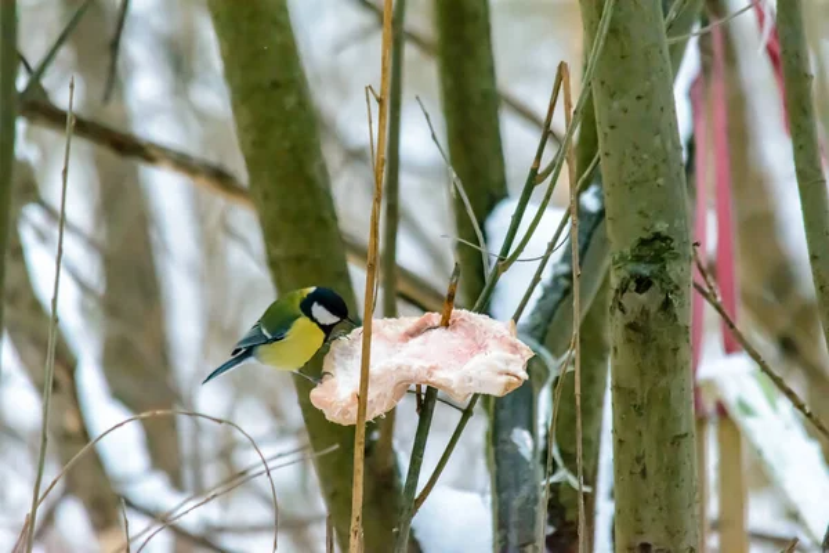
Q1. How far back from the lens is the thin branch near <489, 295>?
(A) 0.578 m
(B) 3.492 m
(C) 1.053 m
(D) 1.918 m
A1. C

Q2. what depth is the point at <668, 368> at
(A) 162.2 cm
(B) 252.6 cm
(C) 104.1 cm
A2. C

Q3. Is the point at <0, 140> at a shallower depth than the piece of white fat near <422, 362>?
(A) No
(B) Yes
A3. A

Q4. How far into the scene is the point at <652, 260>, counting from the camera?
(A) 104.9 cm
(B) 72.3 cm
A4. A

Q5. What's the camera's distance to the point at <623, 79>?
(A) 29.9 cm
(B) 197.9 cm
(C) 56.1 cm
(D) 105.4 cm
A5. D

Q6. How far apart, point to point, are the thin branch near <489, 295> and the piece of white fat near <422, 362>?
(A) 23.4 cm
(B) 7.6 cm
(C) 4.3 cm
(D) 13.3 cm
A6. B

